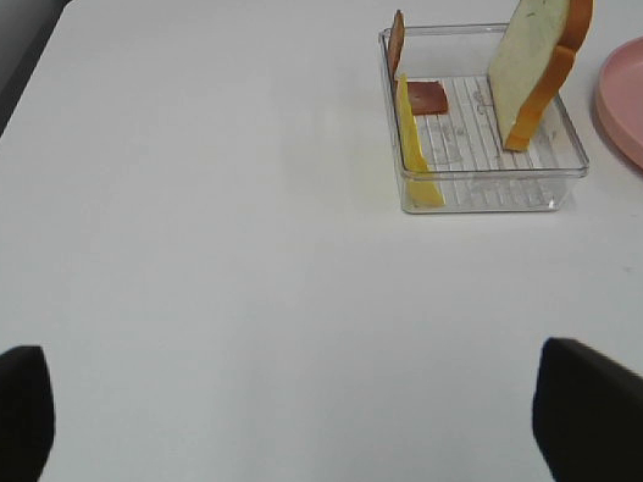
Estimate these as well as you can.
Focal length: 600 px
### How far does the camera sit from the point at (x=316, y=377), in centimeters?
38.1 cm

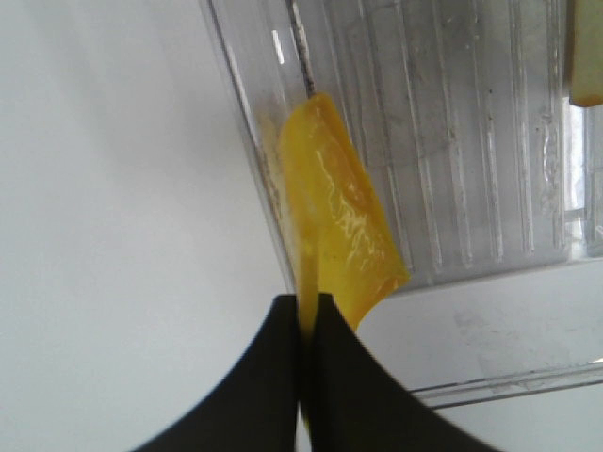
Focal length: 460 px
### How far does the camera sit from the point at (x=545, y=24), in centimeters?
14.5 cm

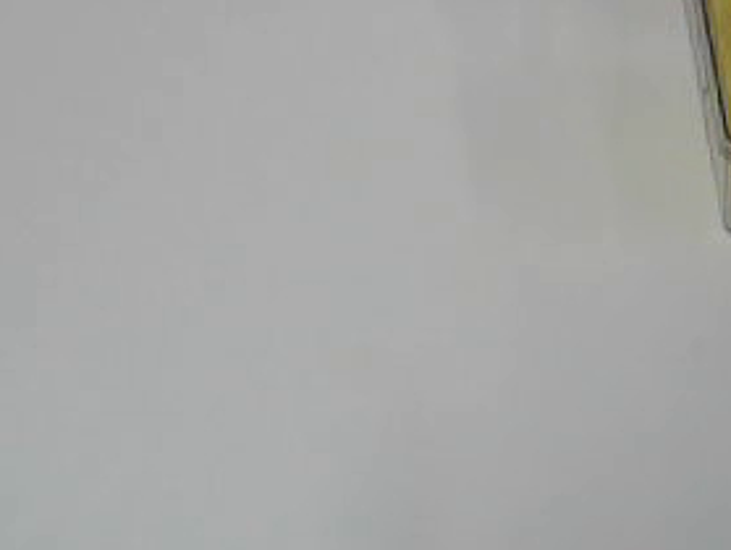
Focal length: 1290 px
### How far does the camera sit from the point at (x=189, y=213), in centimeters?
49.2 cm

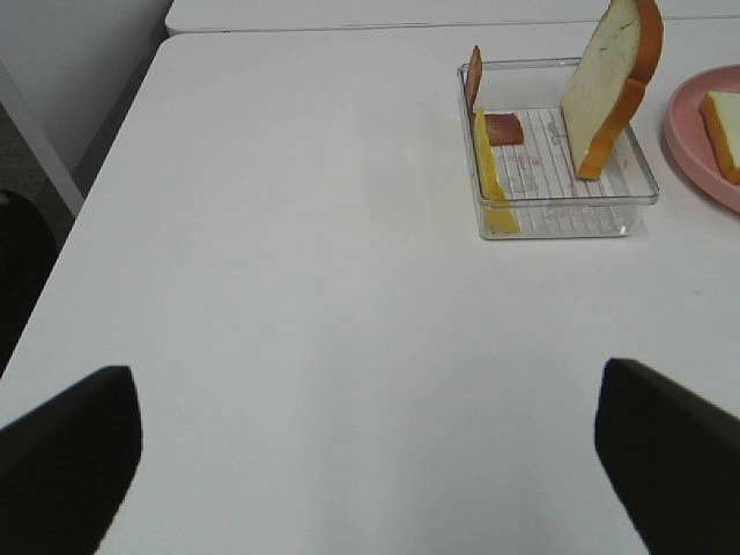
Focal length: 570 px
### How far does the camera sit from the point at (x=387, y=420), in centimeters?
36.7 cm

